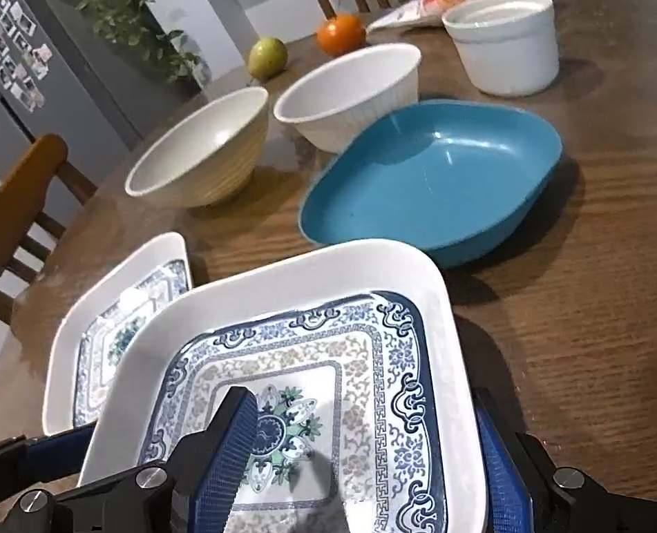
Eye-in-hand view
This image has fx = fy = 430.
Estimate the camera's range to pixel (385, 98). Answer: Roughly 25.4 cm.
camera to pixel (284, 246) distance pls Answer: Close to 26.6 cm.
So how far away from us is pixel (508, 199) in this picture? Answer: Roughly 20.2 cm.
